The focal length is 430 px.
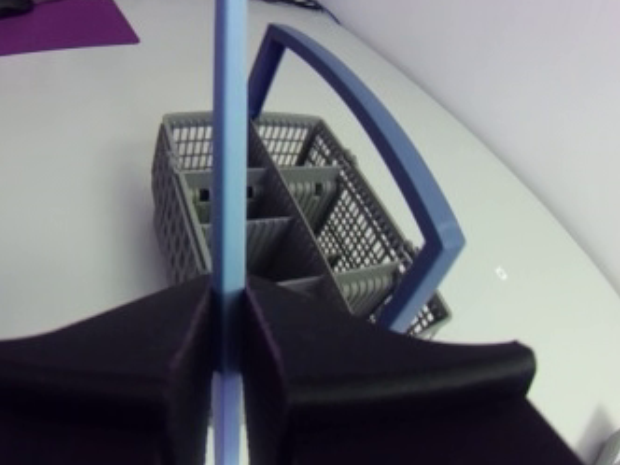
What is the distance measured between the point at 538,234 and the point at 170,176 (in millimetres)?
586

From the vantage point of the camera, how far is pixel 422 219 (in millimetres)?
185

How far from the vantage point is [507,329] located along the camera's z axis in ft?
1.505

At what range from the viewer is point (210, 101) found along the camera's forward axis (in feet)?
1.819

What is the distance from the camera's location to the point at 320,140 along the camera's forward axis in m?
0.389

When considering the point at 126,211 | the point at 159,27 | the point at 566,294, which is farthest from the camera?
the point at 159,27

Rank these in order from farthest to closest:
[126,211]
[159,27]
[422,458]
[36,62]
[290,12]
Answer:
[290,12], [159,27], [36,62], [126,211], [422,458]

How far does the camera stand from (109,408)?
40 mm

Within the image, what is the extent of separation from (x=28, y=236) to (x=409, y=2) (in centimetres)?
84.7

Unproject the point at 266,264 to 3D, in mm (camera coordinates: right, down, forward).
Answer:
(-33, 24, 319)

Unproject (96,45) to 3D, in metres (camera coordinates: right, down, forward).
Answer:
(-0.332, -0.292, 0.560)

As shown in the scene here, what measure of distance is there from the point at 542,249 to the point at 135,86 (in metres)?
0.654

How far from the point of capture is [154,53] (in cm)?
59.6

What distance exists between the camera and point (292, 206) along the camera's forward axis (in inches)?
11.66

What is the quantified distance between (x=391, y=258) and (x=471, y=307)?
0.206 m

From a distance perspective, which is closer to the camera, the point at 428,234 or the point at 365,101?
the point at 428,234

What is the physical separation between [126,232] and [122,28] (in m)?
0.457

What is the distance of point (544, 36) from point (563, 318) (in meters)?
0.470

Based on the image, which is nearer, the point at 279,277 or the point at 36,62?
the point at 279,277

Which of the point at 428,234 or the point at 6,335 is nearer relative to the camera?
the point at 428,234

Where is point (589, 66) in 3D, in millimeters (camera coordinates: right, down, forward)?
(493, -252, 571)

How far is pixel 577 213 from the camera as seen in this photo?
2.175 feet

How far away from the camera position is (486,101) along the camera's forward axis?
29.64 inches
